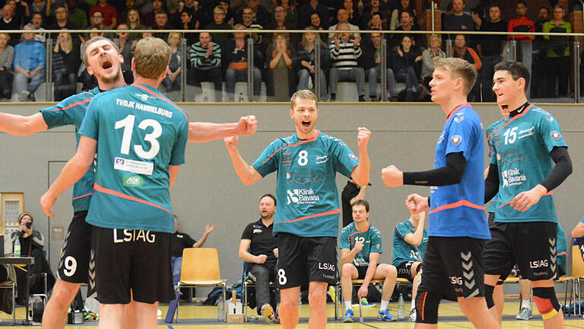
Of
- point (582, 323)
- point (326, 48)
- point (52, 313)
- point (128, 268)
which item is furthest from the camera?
point (326, 48)

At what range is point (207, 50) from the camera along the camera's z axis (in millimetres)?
12266

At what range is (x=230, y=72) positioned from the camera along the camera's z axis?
12.3 m

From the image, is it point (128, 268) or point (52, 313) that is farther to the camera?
point (52, 313)

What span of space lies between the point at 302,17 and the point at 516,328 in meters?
8.20

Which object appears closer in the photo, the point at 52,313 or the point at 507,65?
the point at 52,313

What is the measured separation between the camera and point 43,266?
10.7 meters

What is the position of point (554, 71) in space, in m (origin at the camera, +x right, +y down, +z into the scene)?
(4.87, -1.71, 12.83)

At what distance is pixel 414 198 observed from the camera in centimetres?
434

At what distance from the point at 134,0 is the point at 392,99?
228 inches

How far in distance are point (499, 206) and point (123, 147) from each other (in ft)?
10.0

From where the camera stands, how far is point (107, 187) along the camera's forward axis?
359 centimetres

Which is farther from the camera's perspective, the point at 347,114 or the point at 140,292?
the point at 347,114

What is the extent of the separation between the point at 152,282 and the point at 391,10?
12.1 meters

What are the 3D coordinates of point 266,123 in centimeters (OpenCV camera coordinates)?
(-47, -75, 1267)

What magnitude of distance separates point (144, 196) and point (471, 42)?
10161 millimetres

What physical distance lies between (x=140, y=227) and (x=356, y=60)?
9.38 m

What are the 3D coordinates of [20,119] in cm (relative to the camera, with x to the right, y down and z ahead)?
(-164, -27, 417)

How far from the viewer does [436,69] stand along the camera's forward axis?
4.59m

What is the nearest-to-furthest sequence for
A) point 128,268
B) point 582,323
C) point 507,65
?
1. point 128,268
2. point 507,65
3. point 582,323

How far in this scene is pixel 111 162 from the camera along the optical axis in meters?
3.59

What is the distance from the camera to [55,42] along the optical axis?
39.6ft

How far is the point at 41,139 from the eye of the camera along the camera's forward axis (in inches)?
492
